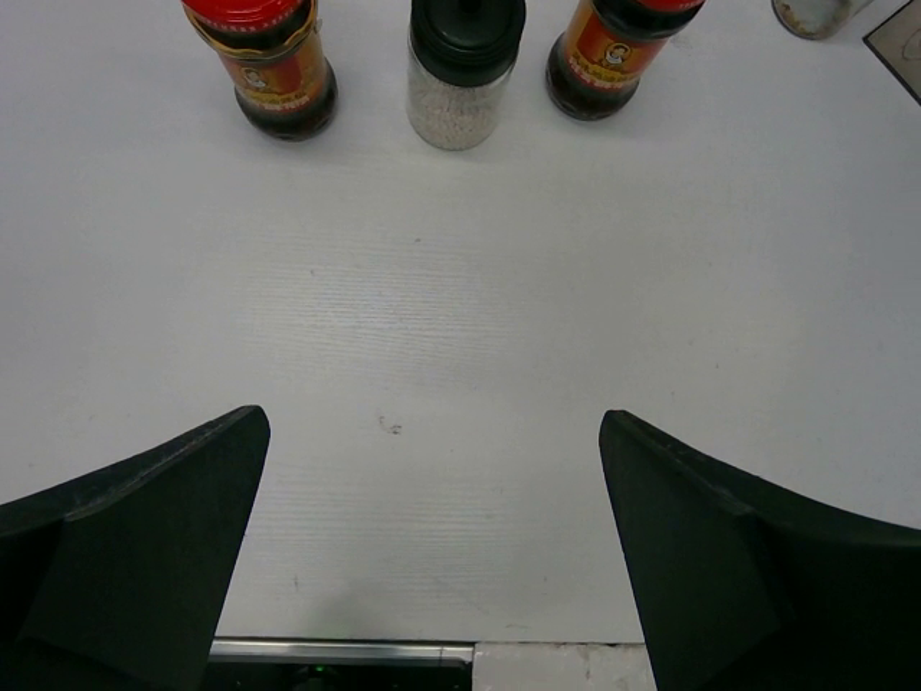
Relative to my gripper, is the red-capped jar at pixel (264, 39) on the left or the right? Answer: left
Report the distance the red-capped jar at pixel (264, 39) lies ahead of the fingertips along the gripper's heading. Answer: roughly 204mm
